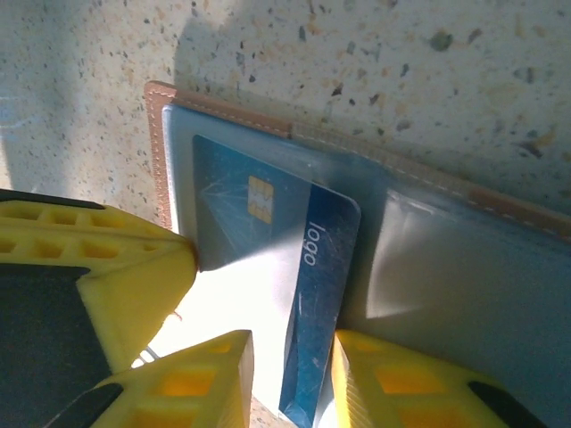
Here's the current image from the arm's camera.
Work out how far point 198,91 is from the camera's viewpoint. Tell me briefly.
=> Somewhere near 10.7 cm.
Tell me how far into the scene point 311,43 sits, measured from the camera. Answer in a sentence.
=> Its depth is about 7.8 cm.
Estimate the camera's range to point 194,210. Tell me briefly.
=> Maybe 11.1 cm.
